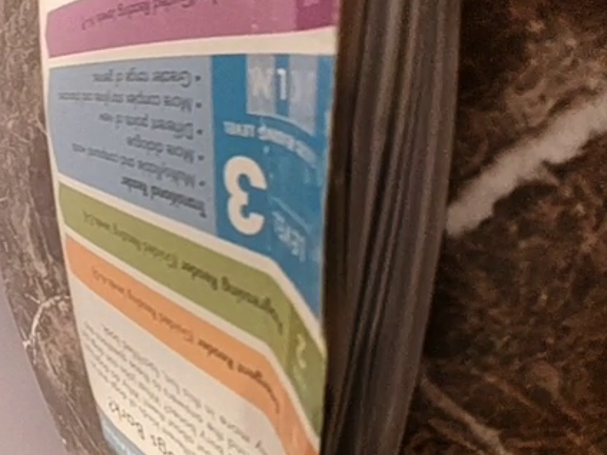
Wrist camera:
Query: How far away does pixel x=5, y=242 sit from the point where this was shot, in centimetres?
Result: Depth: 29.3 cm.
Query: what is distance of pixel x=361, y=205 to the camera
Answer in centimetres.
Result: Estimated at 6.8 cm.
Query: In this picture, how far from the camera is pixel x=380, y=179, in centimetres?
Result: It's 6.6 cm away.
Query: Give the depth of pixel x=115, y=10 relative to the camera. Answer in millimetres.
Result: 105 mm.
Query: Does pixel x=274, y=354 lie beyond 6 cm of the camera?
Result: Yes
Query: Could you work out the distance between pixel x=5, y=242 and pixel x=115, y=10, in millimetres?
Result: They're about 254 mm apart.
